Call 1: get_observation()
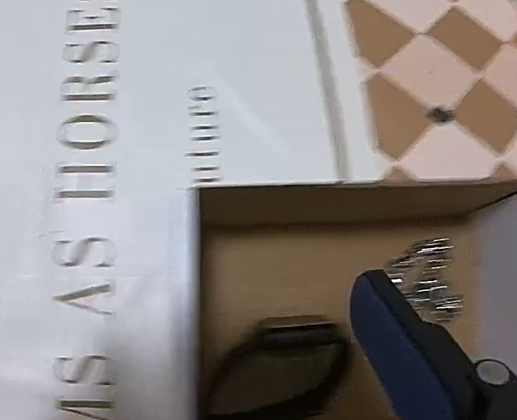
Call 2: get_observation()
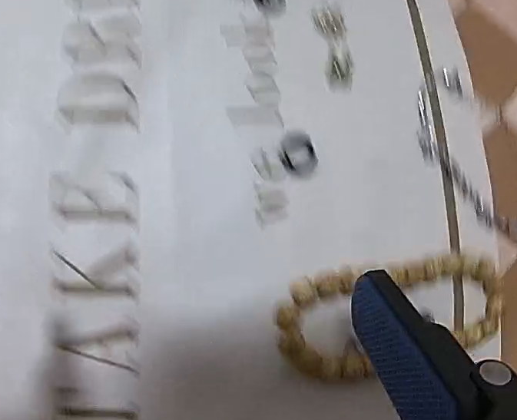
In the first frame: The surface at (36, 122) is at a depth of 9 inches.
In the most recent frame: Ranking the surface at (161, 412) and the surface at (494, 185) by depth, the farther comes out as the surface at (494, 185).
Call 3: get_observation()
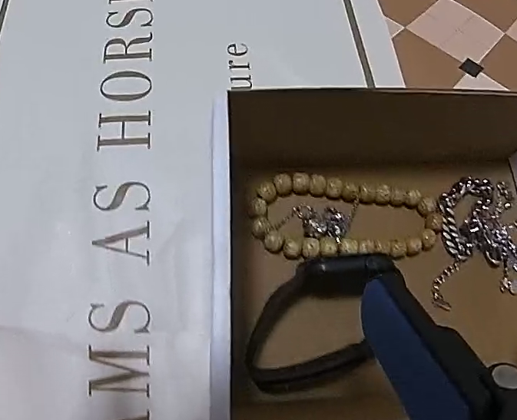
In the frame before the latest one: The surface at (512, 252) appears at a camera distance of 7 inches.
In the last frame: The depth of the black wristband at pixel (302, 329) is 8 inches.
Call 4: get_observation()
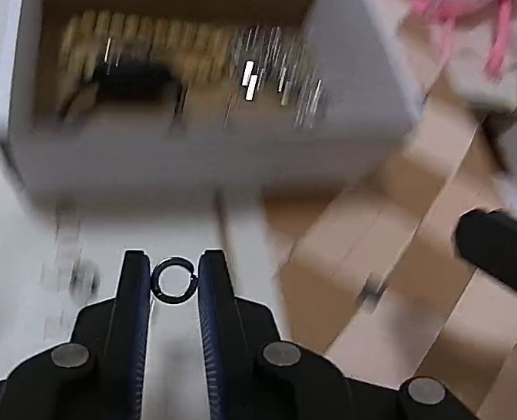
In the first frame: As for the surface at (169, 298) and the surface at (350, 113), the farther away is the surface at (350, 113).
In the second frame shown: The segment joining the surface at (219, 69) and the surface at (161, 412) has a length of 5 inches.
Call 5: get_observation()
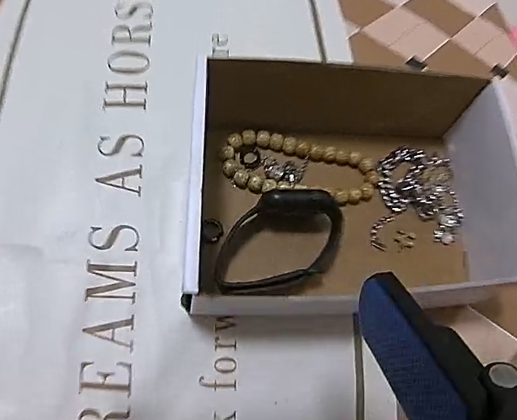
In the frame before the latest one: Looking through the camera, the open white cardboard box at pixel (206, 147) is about 7 inches away.
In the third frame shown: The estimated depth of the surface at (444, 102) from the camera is 7 inches.
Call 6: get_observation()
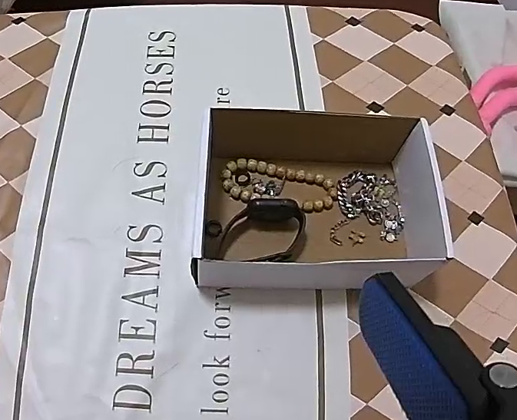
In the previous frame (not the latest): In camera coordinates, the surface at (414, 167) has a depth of 12 inches.
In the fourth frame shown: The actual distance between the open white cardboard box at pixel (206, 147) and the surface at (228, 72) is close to 4 inches.
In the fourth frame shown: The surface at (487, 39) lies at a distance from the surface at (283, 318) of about 31 inches.
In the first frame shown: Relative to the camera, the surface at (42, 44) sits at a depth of 9 inches.
